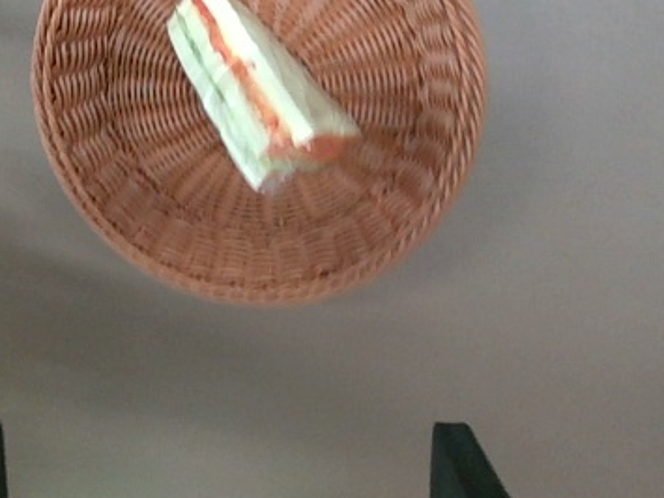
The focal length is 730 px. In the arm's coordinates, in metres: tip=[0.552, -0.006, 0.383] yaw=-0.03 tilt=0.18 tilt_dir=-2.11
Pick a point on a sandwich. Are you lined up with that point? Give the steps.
Sandwich: pixel (253, 88)
Spot straight below the gripper: (293, 149)
Offset right in the picture: about -0.025 m
Offset up in the picture: about 0.029 m
Picture right, in the arm's axes = (cos(yaw), sin(yaw)) = (cos(-0.03), sin(-0.03)) = (1.000, -0.030)
Picture up, in the arm's axes = (-sin(yaw), cos(yaw)) = (0.030, 1.000)
Move = offset right * picture right + offset up * picture up = -0.025 * (1.000, -0.030) + 0.029 * (0.030, 1.000) = (-0.024, 0.030) m
New position = tip + move = (0.552, -0.006) + (-0.024, 0.030) = (0.528, 0.024) m
Distance to move = sqrt((-0.024)^2 + 0.030^2) = 0.038 m
Lined up (within 0.02 m)? 0.038 >= 0.02, so no
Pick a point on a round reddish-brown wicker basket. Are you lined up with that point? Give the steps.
Round reddish-brown wicker basket: pixel (386, 173)
Spot straight below the gripper: (293, 149)
Offset right in the picture: about 0.059 m
Offset up in the picture: about -0.046 m
Picture right, in the arm's axes = (cos(yaw), sin(yaw)) = (cos(-0.03), sin(-0.03)) = (1.000, -0.030)
Picture up, in the arm's axes = (-sin(yaw), cos(yaw)) = (0.030, 1.000)
Move = offset right * picture right + offset up * picture up = 0.059 * (1.000, -0.030) + (-0.046) * (0.030, 1.000) = (0.058, -0.048) m
New position = tip + move = (0.552, -0.006) + (0.058, -0.048) = (0.610, -0.054) m
Distance to move = sqrt(0.058^2 + (-0.048)^2) = 0.075 m
Lined up (within 0.02 m)? 0.075 >= 0.02, so no
